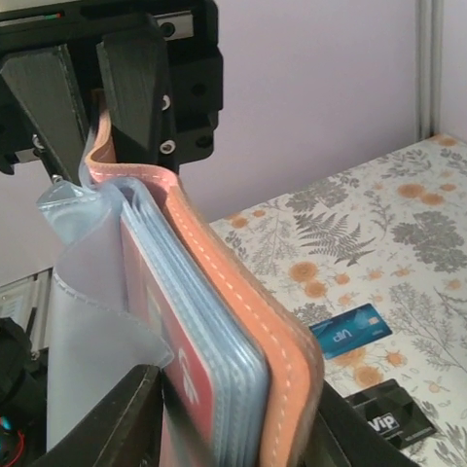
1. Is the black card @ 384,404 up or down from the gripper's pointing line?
It's down.
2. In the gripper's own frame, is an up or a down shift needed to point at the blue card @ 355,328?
Move the gripper down.
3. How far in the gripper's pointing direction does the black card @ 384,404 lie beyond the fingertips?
24.4 cm or so.
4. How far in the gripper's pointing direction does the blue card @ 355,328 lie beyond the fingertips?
34.2 cm or so.
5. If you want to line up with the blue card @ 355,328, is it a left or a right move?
Right, as far as I can tell.
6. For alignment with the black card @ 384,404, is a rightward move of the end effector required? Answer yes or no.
yes
